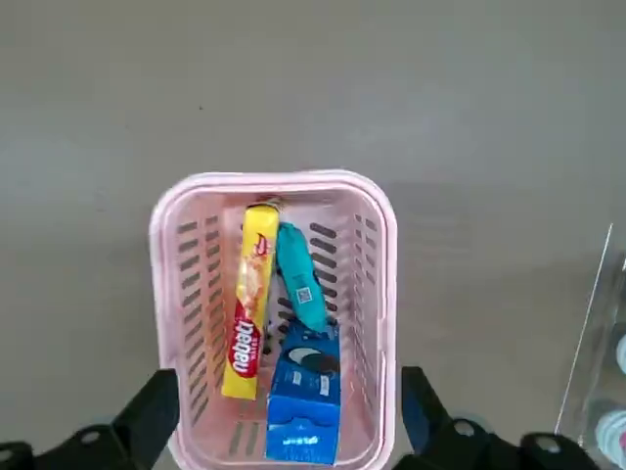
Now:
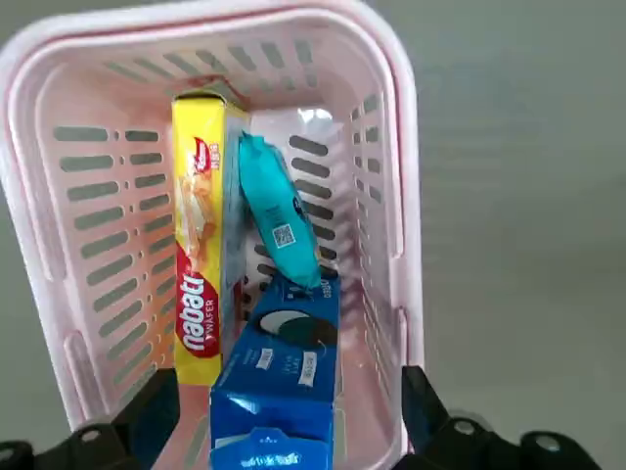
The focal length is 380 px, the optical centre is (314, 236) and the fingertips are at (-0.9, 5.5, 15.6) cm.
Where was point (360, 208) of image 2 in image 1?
[357, 278]
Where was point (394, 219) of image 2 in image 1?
[382, 296]
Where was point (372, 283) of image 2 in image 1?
[363, 332]
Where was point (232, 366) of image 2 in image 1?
[277, 382]
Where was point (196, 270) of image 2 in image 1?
[248, 318]
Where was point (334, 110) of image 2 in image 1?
[341, 207]
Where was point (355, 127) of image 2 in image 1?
[357, 226]
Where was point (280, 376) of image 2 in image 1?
[307, 389]
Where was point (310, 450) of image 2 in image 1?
[326, 434]
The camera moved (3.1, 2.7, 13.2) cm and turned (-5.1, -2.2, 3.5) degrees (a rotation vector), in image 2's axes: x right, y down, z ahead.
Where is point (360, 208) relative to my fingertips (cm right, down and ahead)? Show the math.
In image 1: (357, 278)
Lens distortion: small
With the camera's turn undone = (357, 278) rotated by (5.1, 2.2, -3.5) degrees = (373, 241)
Shift in y = 241 - 208 = 33 px
Pixels from centre = 241 - 236 = 5 px
Depth = (focal length * move down - pixels from centre * move ahead) / shift = (380 * 2.7 - 5 * 13.2) / 33 = (1026 - 66) / 33 = 960 / 33 = 29.1 cm
Right of the camera = (x - centre x) * depth / focal length = (360 - 314) * 29.1 / 380 = 3.5 cm
Down from the camera = (y - centre y) * depth / focal length = (208 - 236) * 29.1 / 380 = -2.1 cm
From the fingertips = (right, down, depth) - fingertips = (3.5, -2.1, 29.1) - (-0.9, 5.5, 15.6) = (4.4, -7.6, 13.5) cm
If I closed now, would that point be between the fingertips? no
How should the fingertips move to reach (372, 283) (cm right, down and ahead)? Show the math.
In image 1: (363, 332)
Lens distortion: small, but there's too little parallax to triangulate reliably
Depth by eye ≈ 26.5 cm
Right of the camera = (x - centre x) * depth / focal length = (372 - 314) * 26.5 / 380 = 4.0 cm
Down from the camera = (y - centre y) * depth / focal length = (283 - 236) * 26.5 / 380 = 3.3 cm
From the fingertips = (right, down, depth) - fingertips = (4.0, 3.3, 26.5) - (-0.9, 5.5, 15.6) = (4.9, -2.2, 10.9) cm
If I closed now, would that point be between the fingertips? no
